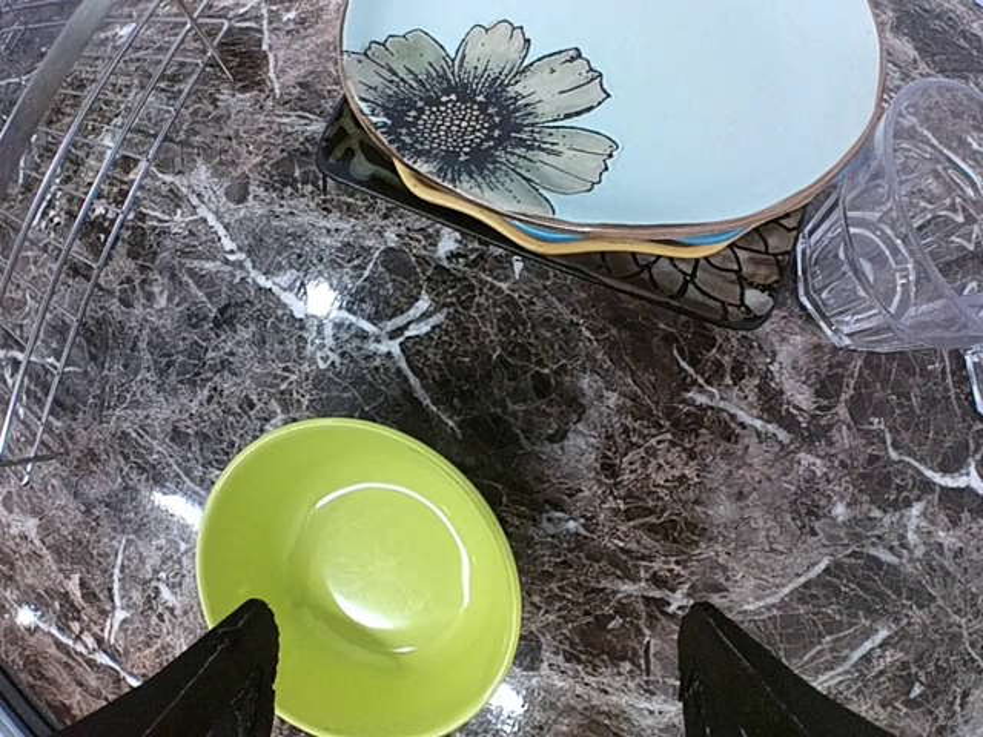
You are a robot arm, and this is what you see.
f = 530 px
How far must the jaws travel forward to reach the level of the yellow-green bowl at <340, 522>? 0.086 m
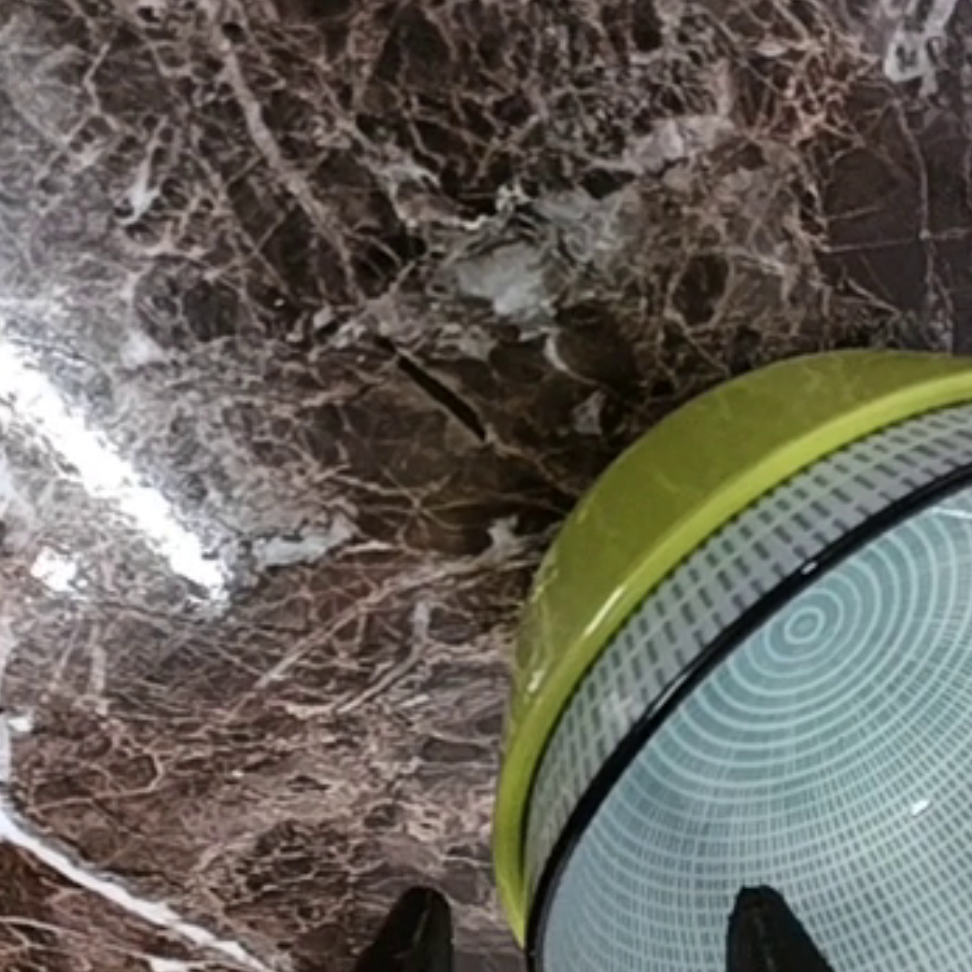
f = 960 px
How far must the jaws travel forward to reach the level of the yellow-green bowl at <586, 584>? 0.023 m
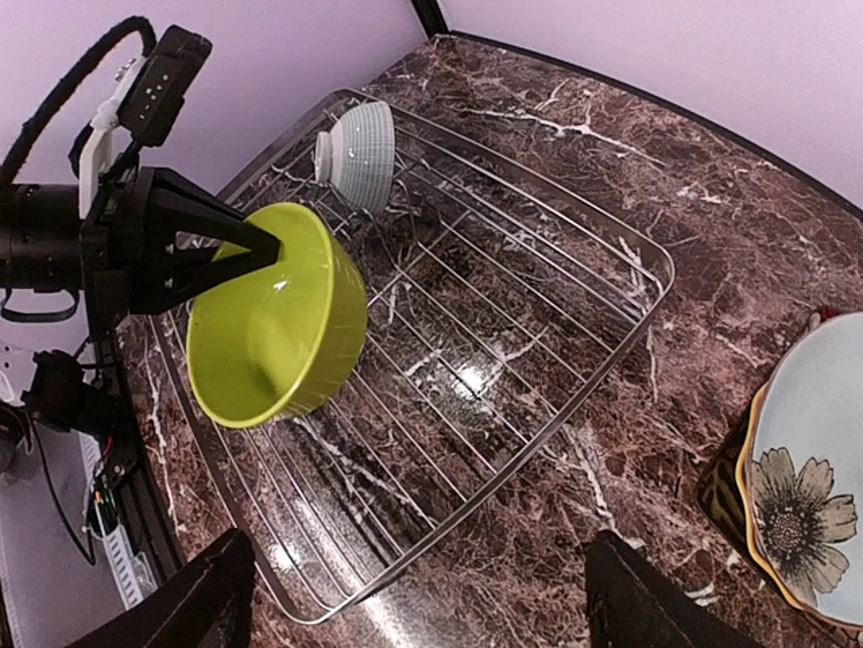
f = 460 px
How far must the jaws travel forward to reach the level of the yellow-green bowl at <277, 334>? 0.170 m
